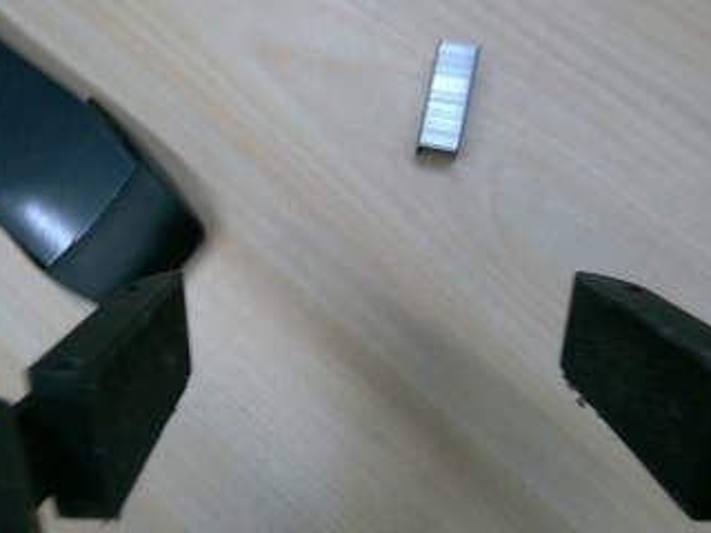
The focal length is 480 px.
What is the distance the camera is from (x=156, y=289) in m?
0.086

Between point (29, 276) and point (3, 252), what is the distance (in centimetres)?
1.4

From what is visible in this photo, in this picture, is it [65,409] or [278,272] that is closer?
[65,409]

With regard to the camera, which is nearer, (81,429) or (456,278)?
(81,429)

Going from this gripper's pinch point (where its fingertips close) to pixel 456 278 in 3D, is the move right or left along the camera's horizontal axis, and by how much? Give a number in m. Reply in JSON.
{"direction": "right", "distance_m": 0.027}

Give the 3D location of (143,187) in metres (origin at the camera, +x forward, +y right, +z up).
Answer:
(0.144, -0.065, 0.024)

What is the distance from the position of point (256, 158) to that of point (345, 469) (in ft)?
0.338

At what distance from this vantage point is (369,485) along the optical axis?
0.484 ft

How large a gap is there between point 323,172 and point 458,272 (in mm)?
54

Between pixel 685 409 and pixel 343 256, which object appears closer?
pixel 685 409

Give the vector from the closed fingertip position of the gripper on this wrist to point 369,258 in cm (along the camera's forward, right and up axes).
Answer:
(4.1, 0.0, 0.9)

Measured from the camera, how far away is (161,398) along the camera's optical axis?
0.083m

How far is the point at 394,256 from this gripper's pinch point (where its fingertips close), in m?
0.042

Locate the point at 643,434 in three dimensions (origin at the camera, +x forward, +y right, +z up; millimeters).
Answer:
(79, 46, -27)

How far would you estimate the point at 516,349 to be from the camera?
0.148 metres

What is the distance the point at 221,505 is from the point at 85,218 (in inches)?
3.89

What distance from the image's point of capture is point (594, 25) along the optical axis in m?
0.155

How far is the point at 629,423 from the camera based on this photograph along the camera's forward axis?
8.2cm

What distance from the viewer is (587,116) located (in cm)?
15.2

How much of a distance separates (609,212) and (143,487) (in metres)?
0.170

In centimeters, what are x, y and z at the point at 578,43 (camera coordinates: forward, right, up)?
(15.5, 7.0, 7.1)

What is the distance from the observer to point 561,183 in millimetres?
151

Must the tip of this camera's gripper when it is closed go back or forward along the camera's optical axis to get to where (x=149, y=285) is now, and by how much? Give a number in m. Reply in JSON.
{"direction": "back", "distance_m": 0.024}

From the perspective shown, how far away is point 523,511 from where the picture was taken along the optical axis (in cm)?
14.4

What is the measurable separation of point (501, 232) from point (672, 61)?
0.075 meters
